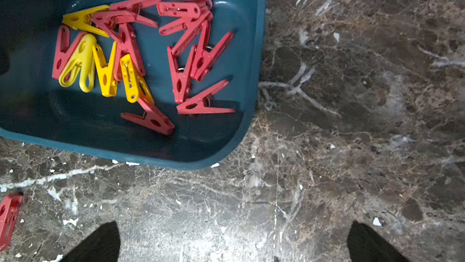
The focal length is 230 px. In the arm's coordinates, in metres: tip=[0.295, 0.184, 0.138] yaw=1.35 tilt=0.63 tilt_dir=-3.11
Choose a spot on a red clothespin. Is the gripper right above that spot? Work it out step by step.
Red clothespin: at (2, 220)
Going straight down, the gripper lands at: (256, 178)
Offset right in the image ≈ -0.270 m
Offset up in the image ≈ -0.048 m
Image right, in the arm's axes = (cos(yaw), sin(yaw)) = (cos(1.35), sin(1.35)) = (0.219, 0.976)
Image up, in the arm's axes = (-sin(yaw), cos(yaw)) = (-0.976, 0.219)
Move = offset right · image right + offset up · image up = -0.270 · (0.219, 0.976) + (-0.048) · (-0.976, 0.219) = (-0.012, -0.274) m
New position = tip + move = (0.295, 0.184) + (-0.012, -0.274) = (0.283, -0.090) m
Length of the move = √((-0.012)² + (-0.274)²) = 0.274 m
Lined up (within 0.02 m)? 0.274 ≥ 0.02, so no
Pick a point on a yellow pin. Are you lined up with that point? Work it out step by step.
Yellow pin: at (78, 20)
Going straight down, the gripper lands at: (256, 178)
Offset right in the image ≈ -0.193 m
Offset up in the image ≈ 0.151 m
Image right, in the arm's axes = (cos(yaw), sin(yaw)) = (cos(1.35), sin(1.35)) = (0.219, 0.976)
Image up, in the arm's axes = (-sin(yaw), cos(yaw)) = (-0.976, 0.219)
Move = offset right · image right + offset up · image up = -0.193 · (0.219, 0.976) + 0.151 · (-0.976, 0.219) = (-0.190, -0.155) m
New position = tip + move = (0.295, 0.184) + (-0.190, -0.155) = (0.105, 0.029) m
Length of the move = √((-0.190)² + (-0.155)²) = 0.245 m
Lined up (within 0.02 m)? 0.245 ≥ 0.02, so no
